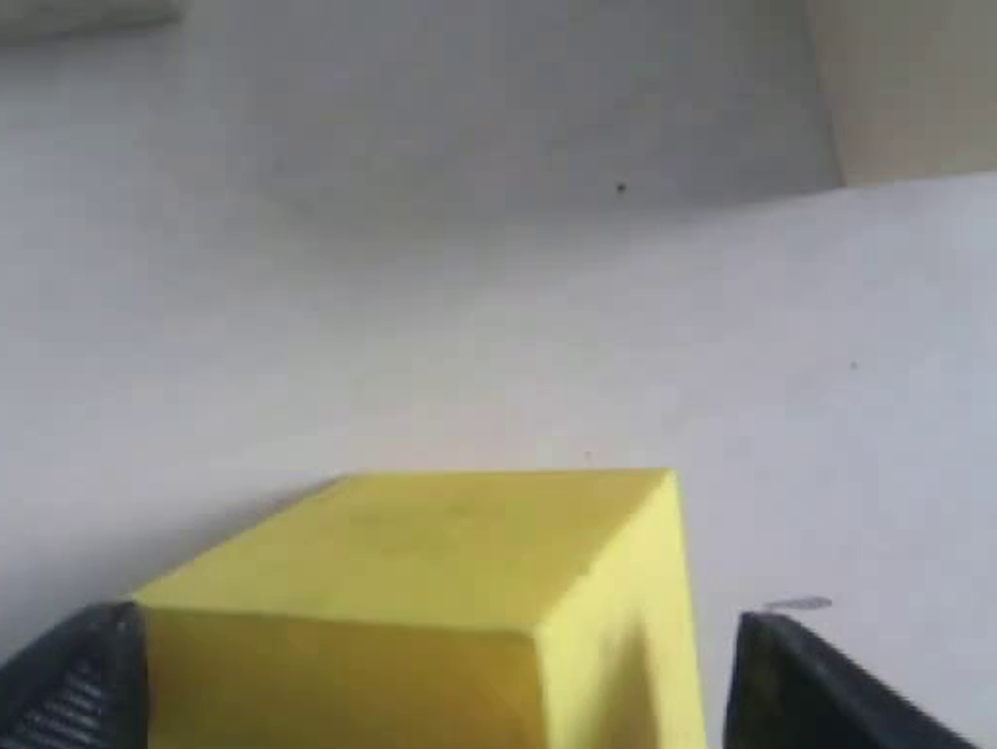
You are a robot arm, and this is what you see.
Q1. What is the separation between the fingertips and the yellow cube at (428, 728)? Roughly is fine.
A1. 2 centimeters

